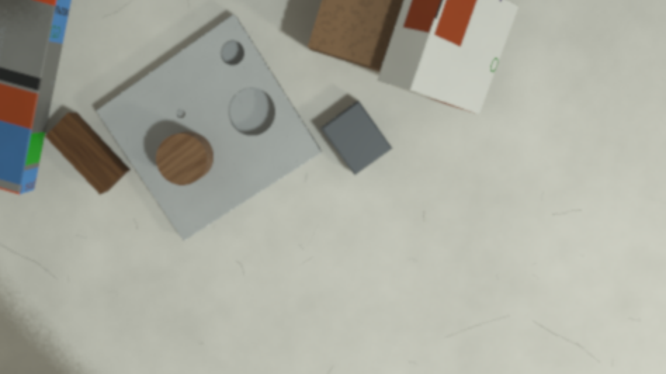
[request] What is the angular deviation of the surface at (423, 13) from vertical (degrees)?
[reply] ~46 degrees
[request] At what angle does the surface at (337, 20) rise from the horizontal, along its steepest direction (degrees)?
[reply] ~0 degrees
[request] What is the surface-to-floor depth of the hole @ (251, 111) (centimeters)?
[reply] ~1 cm
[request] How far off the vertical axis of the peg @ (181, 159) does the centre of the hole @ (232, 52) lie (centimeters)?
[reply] ~7 cm
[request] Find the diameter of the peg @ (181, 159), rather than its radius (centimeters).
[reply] ~3 cm
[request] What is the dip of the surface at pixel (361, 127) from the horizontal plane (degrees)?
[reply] ~0 degrees
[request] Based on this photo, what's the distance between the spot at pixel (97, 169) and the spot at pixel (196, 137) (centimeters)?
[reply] ~7 cm
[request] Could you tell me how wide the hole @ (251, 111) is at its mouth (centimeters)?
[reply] ~3 cm
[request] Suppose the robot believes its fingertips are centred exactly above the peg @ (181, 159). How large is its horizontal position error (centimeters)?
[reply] ~9 cm
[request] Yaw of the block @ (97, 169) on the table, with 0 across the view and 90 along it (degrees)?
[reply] ~48 degrees
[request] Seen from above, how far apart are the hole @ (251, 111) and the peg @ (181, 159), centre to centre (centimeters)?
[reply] ~5 cm
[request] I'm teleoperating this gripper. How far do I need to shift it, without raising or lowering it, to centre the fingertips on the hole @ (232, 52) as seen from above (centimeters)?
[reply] ~9 cm
